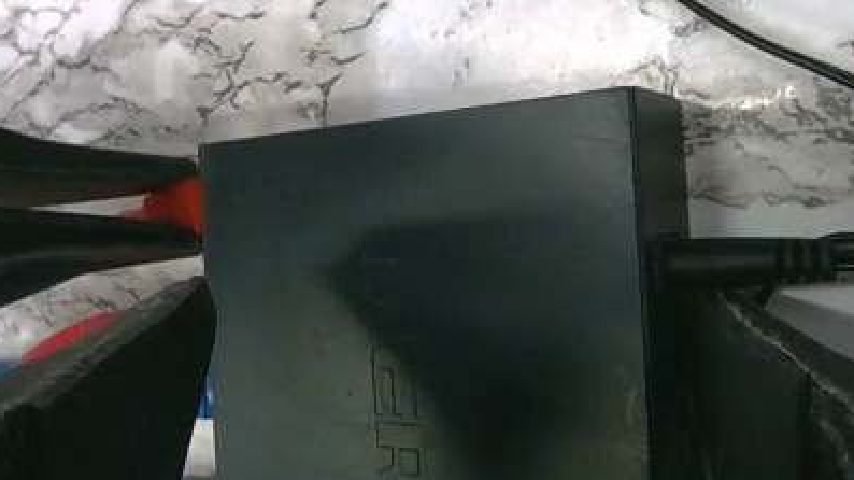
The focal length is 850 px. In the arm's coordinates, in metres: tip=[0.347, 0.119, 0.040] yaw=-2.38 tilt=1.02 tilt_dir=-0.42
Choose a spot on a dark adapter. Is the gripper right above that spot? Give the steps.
Dark adapter: pixel (461, 459)
Where the gripper would land: (442, 306)
Error right in the picture ≈ 0.003 m
Error up in the picture ≈ -0.027 m
Picture right, in the arm's axes = (cos(yaw), sin(yaw)) = (cos(-2.38), sin(-2.38)) = (-0.724, -0.690)
Picture up, in the arm's axes = (-sin(yaw), cos(yaw)) = (0.690, -0.724)
Move = error right · picture right + error up · picture up = 0.003 · (-0.724, -0.690) + (-0.027) · (0.690, -0.724) = (-0.021, 0.017) m
Target = tip + move = (0.347, 0.119) + (-0.021, 0.017) = (0.326, 0.136) m
Length of the move = √((-0.021)² + 0.017²) = 0.027 m
Lined up (within 0.02 m)? 0.027 ≥ 0.02, so no
